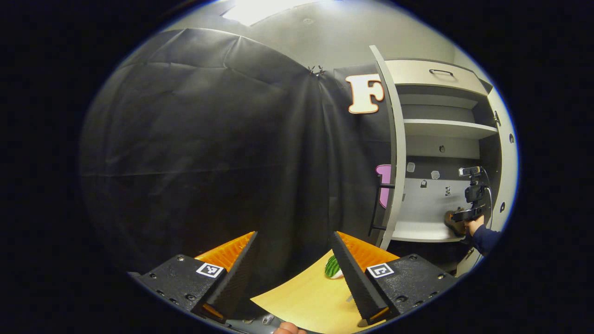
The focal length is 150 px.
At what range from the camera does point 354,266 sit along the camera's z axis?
7.5 centimetres

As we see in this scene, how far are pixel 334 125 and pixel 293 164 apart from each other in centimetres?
41.9

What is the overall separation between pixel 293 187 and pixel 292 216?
0.160 meters

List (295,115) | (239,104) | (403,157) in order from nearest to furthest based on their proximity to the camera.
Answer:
(403,157) < (239,104) < (295,115)

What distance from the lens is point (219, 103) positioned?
15.42 inches

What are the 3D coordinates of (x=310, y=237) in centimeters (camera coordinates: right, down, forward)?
(7.9, 47.7, 79.9)

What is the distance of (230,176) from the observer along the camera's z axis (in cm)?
44.2

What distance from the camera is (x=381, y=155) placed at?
0.718 metres

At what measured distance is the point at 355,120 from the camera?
2.614 ft

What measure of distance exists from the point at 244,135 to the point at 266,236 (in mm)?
457

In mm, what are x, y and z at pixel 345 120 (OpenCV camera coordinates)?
(297, -326, 839)

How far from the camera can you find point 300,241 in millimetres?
719

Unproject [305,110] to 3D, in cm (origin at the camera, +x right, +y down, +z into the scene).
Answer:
(4.6, -37.1, 78.8)

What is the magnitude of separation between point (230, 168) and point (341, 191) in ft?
2.145

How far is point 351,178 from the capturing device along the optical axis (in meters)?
0.822

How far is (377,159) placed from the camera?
0.733 m

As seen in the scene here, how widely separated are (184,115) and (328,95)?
0.900m

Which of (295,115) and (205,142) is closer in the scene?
(205,142)

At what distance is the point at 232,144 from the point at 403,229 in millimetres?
738

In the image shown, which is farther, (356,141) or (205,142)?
(356,141)

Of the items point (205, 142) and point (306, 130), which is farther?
point (306, 130)

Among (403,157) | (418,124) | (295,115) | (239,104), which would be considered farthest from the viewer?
(295,115)

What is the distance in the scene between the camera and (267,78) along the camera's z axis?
21.73 inches
